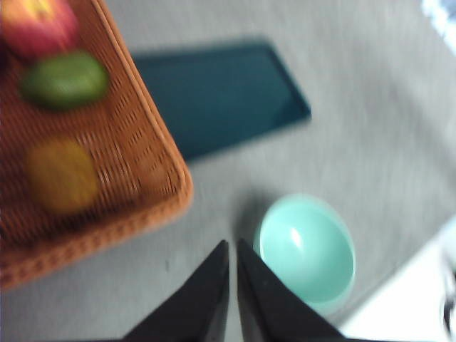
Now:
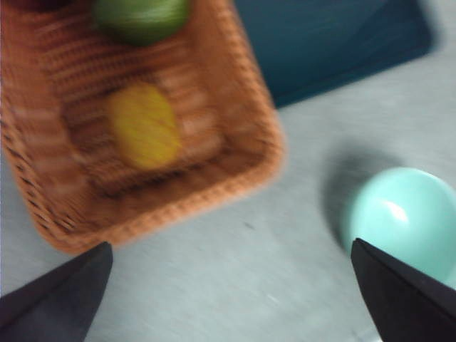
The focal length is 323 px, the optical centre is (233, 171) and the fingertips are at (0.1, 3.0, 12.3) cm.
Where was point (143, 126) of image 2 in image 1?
[60, 169]
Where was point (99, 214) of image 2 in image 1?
[9, 257]
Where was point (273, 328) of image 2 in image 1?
out of view
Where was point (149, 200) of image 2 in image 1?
[62, 240]
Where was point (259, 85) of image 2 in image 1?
[165, 133]
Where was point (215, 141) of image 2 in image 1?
[131, 188]
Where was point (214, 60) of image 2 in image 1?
[125, 119]
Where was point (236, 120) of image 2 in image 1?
[149, 167]
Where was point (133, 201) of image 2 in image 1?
[45, 243]
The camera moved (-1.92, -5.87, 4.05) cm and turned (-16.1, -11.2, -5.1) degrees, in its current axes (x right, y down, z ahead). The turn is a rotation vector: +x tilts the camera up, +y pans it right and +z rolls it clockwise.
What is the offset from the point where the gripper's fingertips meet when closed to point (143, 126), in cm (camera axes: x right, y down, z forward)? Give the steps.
In image 1: (60, 169)
Lens distortion: small
Corrected for the turn = (60, 169) rotated by (16.1, 11.2, 5.1) degrees = (133, 67)
Parallax in y = 67 - 126 = -59 px
Pixels from centre = 67 - 171 = -104 px
Depth = (focal length * move down - pixels from centre * move ahead) / parallax = (323 * (-5.87) - (-104) * 4.05) / (-59) = (-1896.01 - (-421.2)) / (-59) = -1474.81 / (-59) = 25.0 cm
Right of the camera = (x - centre x) * depth / focal length = (143 - 233) * 25.0 / 323 = -7.0 cm
Down from the camera = (y - centre y) * depth / focal length = (126 - 171) * 25.0 / 323 = -3.5 cm
From the fingertips = (right, down, depth) - fingertips = (-7.0, -3.5, 25.0) - (0.1, 3.0, 12.3) = (-7.1, -6.5, 12.7) cm
Is that point where the fingertips would close? no
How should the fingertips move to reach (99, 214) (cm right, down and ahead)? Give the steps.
In image 1: (9, 257)
Lens distortion: small
Corrected for the turn = (9, 257) rotated by (16.1, 11.2, 5.1) degrees = (94, 145)
Parallax in y = 145 - 214 = -69 px
Pixels from centre = 145 - 171 = -26 px
Depth = (focal length * move down - pixels from centre * move ahead) / parallax = (323 * (-5.87) - (-26) * 4.05) / (-69) = (-1896.01 - (-105.3)) / (-69) = -1790.71 / (-69) = 26.0 cm
Right of the camera = (x - centre x) * depth / focal length = (99 - 233) * 26.0 / 323 = -10.8 cm
Down from the camera = (y - centre y) * depth / focal length = (214 - 171) * 26.0 / 323 = 3.5 cm
From the fingertips = (right, down, depth) - fingertips = (-10.8, 3.5, 26.0) - (0.1, 3.0, 12.3) = (-10.9, 0.5, 13.7) cm
Is that point where the fingertips would close? no
